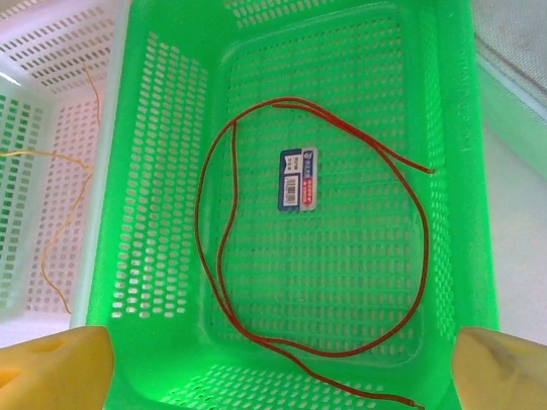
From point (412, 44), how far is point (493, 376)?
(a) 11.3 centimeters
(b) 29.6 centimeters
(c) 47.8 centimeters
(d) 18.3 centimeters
(b) 29.6 centimeters
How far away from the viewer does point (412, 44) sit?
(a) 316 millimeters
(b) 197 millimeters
(a) 316 millimeters
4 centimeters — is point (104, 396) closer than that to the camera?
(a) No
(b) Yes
(a) No
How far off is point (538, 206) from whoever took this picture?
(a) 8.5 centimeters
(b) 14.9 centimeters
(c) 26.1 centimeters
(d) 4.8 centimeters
(c) 26.1 centimeters
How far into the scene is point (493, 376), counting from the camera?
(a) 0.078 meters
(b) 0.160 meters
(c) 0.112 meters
(a) 0.078 meters
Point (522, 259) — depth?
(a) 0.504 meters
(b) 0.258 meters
(b) 0.258 meters
